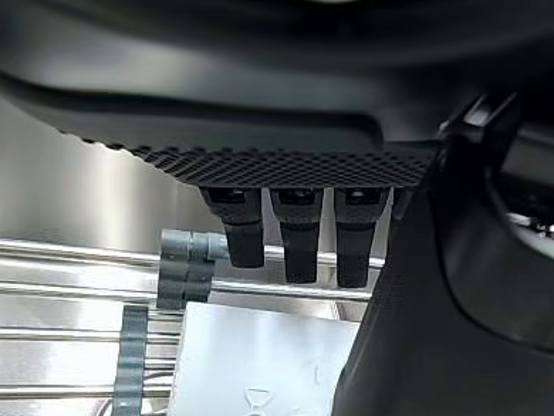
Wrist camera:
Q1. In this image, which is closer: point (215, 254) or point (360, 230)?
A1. Point (360, 230)

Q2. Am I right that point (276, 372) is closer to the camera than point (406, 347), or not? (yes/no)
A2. No

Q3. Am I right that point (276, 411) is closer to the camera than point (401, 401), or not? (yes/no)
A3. No

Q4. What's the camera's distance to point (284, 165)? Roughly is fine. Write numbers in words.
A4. Nine centimetres

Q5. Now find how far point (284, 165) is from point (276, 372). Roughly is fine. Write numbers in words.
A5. Ten centimetres

